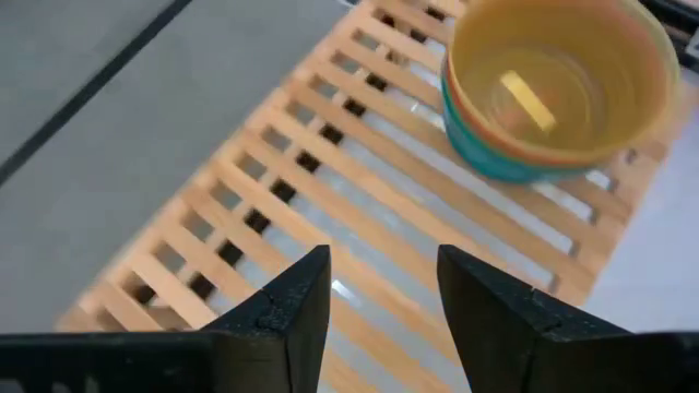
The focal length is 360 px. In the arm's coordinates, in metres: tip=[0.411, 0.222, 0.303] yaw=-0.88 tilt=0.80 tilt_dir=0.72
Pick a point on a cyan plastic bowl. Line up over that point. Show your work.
Cyan plastic bowl: pixel (492, 164)
Where the gripper would land: (376, 317)
Offset right in the picture ≈ 0.069 m
Offset up in the picture ≈ 0.079 m
Picture right, in the arm's axes = (cos(yaw), sin(yaw)) = (cos(-0.88), sin(-0.88)) = (0.637, -0.771)
Picture up, in the arm's axes = (-sin(yaw), cos(yaw)) = (0.771, 0.637)
Move = offset right × picture right + offset up × picture up = 0.069 × (0.637, -0.771) + 0.079 × (0.771, 0.637) = (0.105, -0.003) m
Target = tip + move = (0.411, 0.222) + (0.105, -0.003) = (0.516, 0.219) m
Length of the move = √(0.105² + (-0.003)²) = 0.105 m
Lined up to begin with (within 0.02 m)? 0.105 ≥ 0.02, so no
